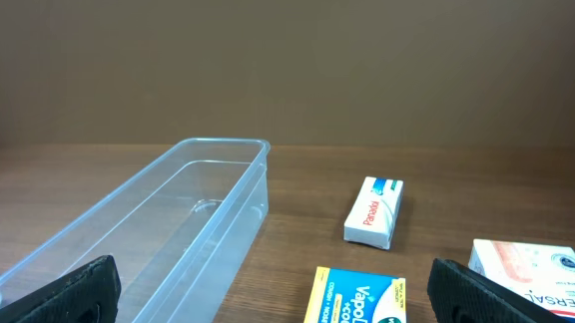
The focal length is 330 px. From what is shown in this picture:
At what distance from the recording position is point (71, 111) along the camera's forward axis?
70.9 cm

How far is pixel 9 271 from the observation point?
0.800ft

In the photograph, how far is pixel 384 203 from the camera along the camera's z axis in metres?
0.414

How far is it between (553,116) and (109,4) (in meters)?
0.794

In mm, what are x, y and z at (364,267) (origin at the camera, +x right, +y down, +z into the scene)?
(82, 113, 347)

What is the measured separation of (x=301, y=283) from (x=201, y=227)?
0.549 feet

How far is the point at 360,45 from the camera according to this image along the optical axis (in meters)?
0.534

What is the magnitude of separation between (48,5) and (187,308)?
66.1cm

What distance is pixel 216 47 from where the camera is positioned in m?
0.581

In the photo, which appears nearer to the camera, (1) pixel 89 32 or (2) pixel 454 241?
(2) pixel 454 241

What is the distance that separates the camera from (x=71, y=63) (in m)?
0.651

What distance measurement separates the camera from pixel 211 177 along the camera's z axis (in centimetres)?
45.6

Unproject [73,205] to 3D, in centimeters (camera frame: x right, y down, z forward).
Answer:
(-34.1, 7.1, 50.9)

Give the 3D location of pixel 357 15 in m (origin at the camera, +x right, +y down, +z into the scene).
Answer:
(0.113, -0.234, 0.513)

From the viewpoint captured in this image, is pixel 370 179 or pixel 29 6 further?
pixel 29 6

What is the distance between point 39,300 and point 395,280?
28.9 cm

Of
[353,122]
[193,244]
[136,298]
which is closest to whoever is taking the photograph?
[193,244]

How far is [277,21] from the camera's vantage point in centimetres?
54.0

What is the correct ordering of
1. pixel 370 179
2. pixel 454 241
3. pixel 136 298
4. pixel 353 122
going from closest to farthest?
pixel 136 298 → pixel 454 241 → pixel 370 179 → pixel 353 122

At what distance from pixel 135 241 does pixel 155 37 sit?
402 mm

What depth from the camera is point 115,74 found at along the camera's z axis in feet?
2.116

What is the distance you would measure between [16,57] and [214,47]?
1.489ft

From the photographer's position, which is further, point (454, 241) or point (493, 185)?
point (493, 185)
